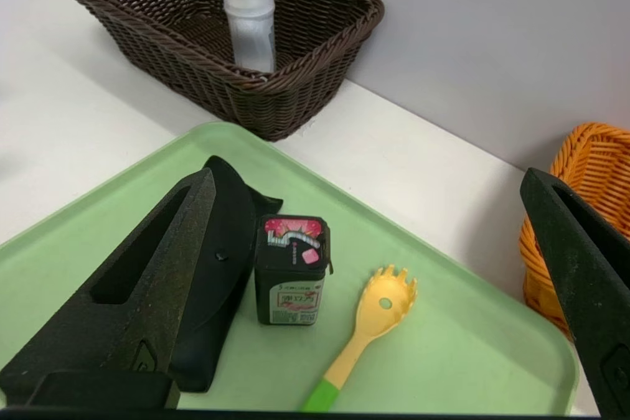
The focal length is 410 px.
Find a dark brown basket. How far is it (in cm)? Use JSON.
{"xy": [157, 8], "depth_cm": 49.0}
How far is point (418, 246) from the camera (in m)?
0.34
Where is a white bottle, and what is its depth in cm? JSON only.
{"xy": [249, 5], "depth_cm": 31.0}
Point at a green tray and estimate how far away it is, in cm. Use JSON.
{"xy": [475, 358], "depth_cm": 28.7}
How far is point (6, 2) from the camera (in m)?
0.53
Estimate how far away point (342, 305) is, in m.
0.30
